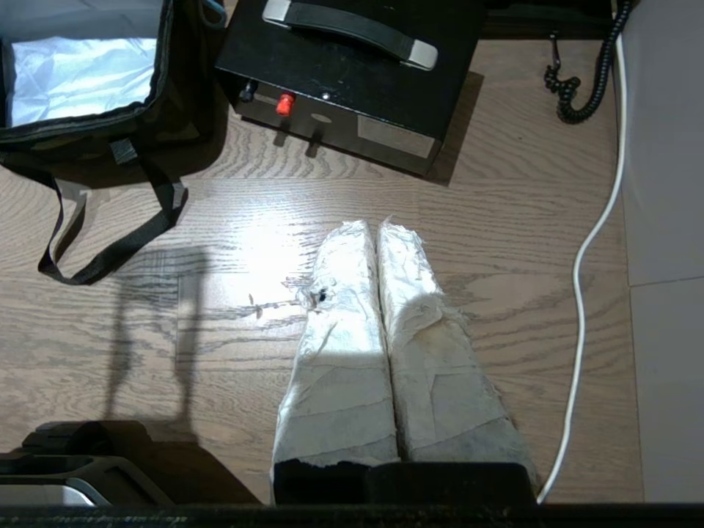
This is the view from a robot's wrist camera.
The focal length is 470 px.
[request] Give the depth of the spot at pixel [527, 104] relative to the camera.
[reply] Looks like 67 centimeters.
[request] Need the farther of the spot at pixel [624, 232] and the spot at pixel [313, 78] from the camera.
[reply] That would be the spot at pixel [624, 232].
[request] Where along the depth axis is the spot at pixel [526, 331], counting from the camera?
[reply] Somewhere near 63 centimeters.
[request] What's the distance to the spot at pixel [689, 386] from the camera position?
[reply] It's roughly 53 centimeters from the lens.
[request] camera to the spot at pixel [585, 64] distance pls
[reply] Somewhere near 67 centimeters.
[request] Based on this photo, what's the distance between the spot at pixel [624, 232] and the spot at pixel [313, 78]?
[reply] The distance is about 45 centimeters.
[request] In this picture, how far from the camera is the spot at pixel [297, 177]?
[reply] It's 66 centimeters away.
